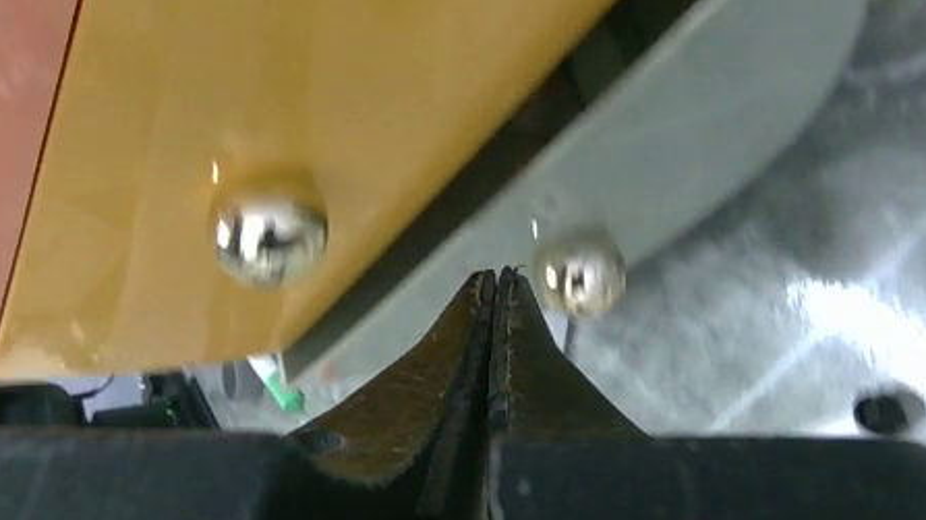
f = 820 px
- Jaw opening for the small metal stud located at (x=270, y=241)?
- 2.1 centimetres
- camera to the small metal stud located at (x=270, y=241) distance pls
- 15.5 centimetres
